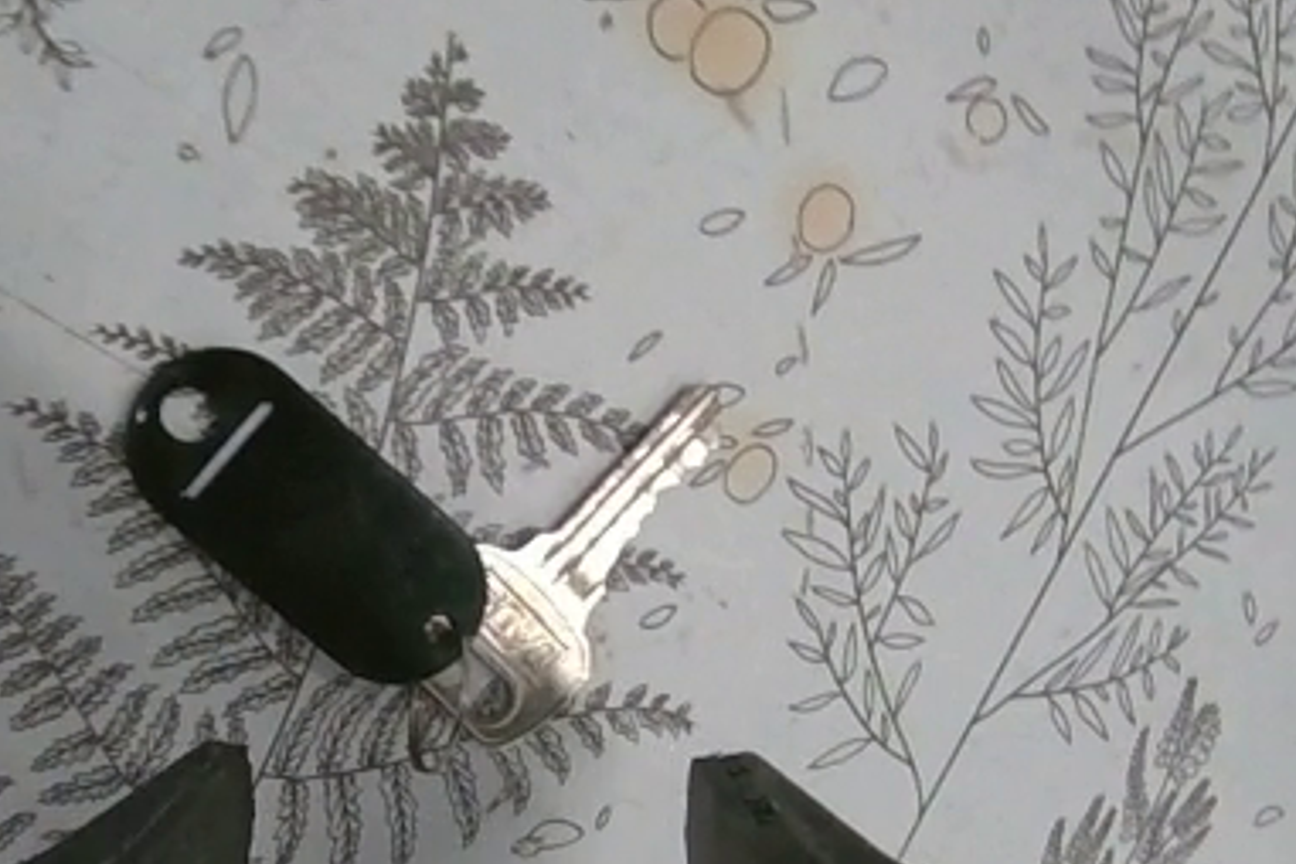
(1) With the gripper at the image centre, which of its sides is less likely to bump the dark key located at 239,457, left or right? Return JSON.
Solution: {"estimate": "right"}
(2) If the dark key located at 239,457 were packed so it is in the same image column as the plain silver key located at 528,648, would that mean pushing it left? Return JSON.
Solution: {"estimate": "no"}
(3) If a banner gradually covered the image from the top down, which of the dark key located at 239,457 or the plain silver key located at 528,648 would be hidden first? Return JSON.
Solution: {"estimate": "the dark key"}
